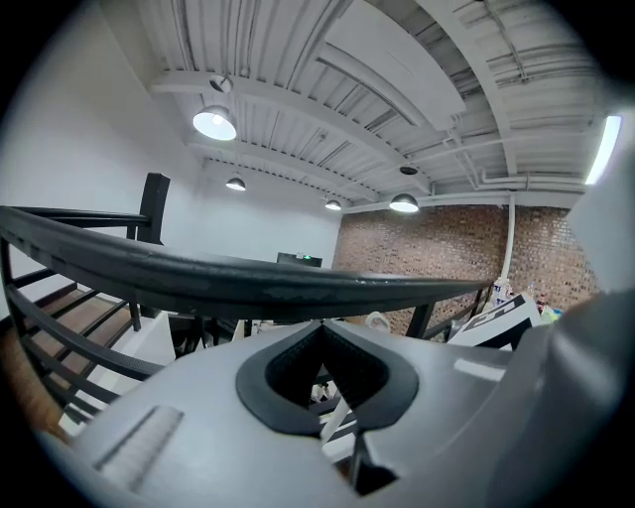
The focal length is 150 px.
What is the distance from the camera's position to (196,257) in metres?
0.152

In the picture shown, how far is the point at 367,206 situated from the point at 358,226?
797 millimetres

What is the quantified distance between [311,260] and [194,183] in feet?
15.923

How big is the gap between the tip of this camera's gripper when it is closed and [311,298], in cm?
9.5

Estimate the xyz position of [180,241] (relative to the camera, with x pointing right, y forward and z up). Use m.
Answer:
(-3.887, 3.303, 0.273)

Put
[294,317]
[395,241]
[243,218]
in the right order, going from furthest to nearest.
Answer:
[243,218], [395,241], [294,317]

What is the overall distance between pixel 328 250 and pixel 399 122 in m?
5.120

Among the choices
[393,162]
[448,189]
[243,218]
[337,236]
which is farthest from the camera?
[337,236]

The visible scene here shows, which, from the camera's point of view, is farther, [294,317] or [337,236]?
[337,236]

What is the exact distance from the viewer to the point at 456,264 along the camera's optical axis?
2371mm

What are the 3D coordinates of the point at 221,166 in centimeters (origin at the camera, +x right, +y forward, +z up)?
(-317.8, 400.9, 279.8)

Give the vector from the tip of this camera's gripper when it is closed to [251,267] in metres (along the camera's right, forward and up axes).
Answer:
(-0.092, 0.068, 0.033)

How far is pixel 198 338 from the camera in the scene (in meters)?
2.192

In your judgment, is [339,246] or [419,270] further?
[339,246]

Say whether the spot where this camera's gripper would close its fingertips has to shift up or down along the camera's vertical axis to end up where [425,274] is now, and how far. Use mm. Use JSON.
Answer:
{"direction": "down", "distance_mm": 474}

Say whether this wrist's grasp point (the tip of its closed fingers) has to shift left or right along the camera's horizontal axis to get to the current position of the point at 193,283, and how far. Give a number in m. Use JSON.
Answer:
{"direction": "left", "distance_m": 0.149}

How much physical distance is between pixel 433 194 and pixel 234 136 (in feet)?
13.185

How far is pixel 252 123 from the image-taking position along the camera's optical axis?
2201 mm

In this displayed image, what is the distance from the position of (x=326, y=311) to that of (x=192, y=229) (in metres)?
5.572

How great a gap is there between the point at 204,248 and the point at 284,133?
4162 mm

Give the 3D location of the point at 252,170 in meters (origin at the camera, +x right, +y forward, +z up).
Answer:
(-2.256, 4.489, 2.772)

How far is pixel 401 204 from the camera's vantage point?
7.585ft

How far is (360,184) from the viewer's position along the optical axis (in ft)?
14.315

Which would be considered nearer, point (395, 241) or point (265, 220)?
point (395, 241)

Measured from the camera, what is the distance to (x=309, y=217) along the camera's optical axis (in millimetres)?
5701

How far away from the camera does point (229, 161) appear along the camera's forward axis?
3928 millimetres

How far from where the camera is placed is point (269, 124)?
7.330ft
